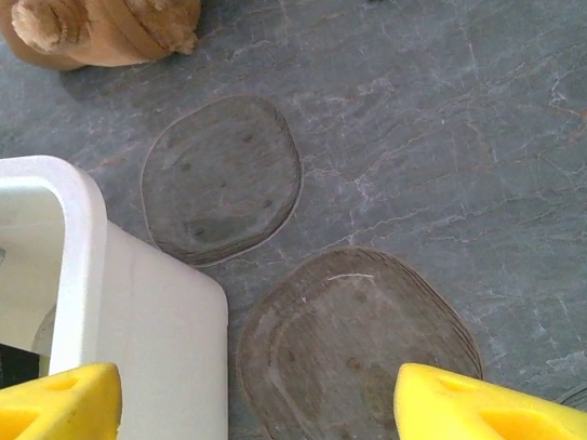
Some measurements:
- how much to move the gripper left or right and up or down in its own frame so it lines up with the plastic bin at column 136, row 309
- 61 millimeters to the left and 60 millimeters down
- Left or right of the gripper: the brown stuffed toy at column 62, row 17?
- Left
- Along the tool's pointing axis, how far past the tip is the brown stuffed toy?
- 328 millimeters
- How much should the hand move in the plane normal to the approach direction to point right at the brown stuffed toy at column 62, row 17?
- 166 millimeters to the left and 75 millimeters up
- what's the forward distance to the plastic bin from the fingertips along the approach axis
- 104 millimeters
